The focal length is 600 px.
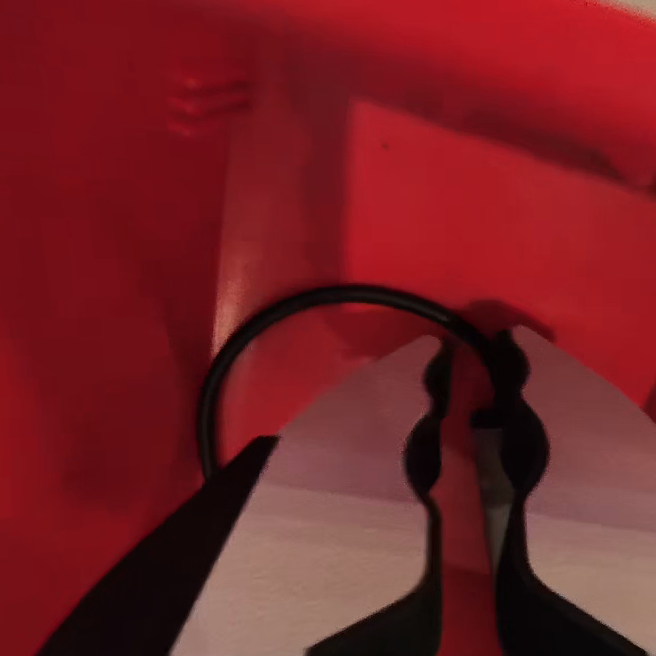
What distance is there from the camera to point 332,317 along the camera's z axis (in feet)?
0.485

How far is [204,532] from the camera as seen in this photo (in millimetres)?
82

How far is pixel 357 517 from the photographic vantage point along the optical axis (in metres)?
0.080

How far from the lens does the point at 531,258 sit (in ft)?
0.425

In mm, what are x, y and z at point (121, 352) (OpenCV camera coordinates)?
(-35, 5, 124)

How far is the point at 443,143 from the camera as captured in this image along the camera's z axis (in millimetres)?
124

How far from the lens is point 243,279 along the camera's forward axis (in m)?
0.149

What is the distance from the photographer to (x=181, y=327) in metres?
0.142

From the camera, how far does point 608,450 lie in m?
0.083

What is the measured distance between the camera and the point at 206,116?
0.389 feet

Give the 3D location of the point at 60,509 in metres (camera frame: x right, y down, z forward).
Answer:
(-0.045, 0.034, 0.121)
